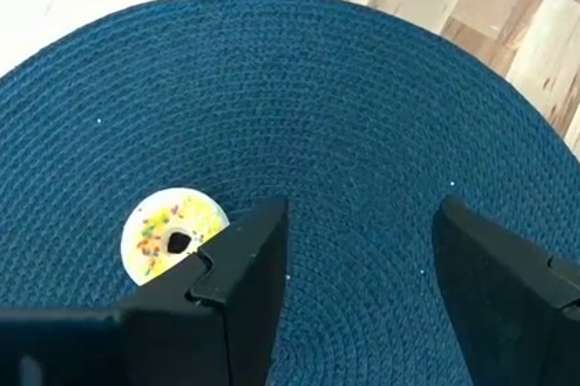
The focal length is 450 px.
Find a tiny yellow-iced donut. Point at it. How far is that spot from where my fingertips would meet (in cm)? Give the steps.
Where the fingertips would meet: at (368, 220), depth ≈ 11.0 cm
Tiny yellow-iced donut: at (176, 220), depth ≈ 20.7 cm
Ahead = object depth − fingertip depth = 20.7 − 11.0 = 9.7 cm
Right of the fingertips ≈ -8.0 cm
Down from the fingertips ≈ 1.7 cm
Distance = √(ahead² + right² + down²) = √(9.7² + (-8.0)² + 1.7²) = 12.7 cm
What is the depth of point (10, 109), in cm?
22.5
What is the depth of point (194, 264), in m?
0.070
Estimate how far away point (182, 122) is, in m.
0.231
